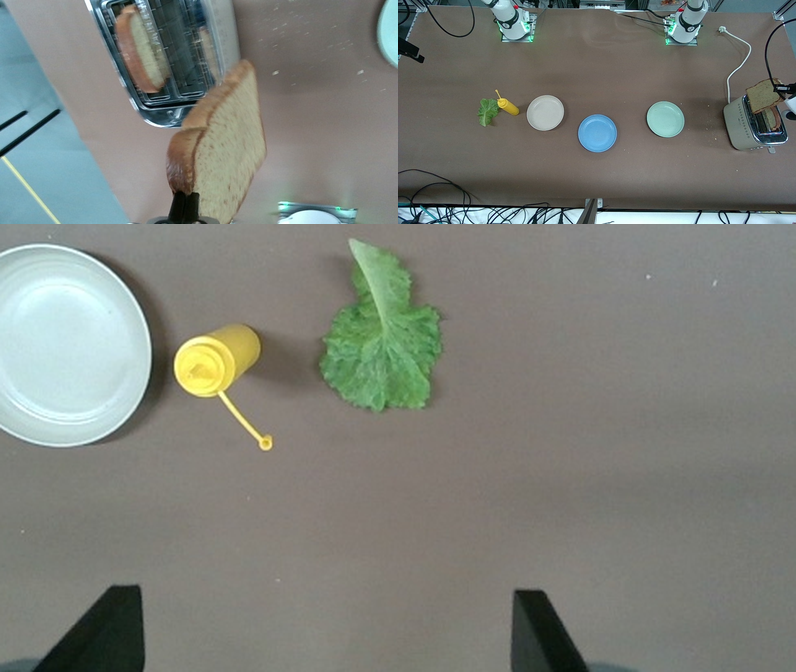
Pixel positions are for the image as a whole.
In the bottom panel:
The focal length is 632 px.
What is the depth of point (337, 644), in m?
0.69
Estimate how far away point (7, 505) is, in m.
0.67
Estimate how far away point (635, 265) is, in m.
0.61
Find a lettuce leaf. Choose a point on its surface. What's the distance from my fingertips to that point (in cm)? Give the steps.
Where the fingertips would meet: pixel (332, 603), depth: about 16.4 cm
Lettuce leaf: pixel (383, 334), depth: about 59.9 cm
Forward = object depth - fingertip depth = 59.9 - 16.4 = 43.5 cm
Right of the fingertips: about 1.9 cm
Down from the fingertips: about -9.9 cm
Distance = sqrt(forward^2 + right^2 + down^2) = sqrt(43.5^2 + 1.9^2 + (-9.9)^2) = 44.7 cm
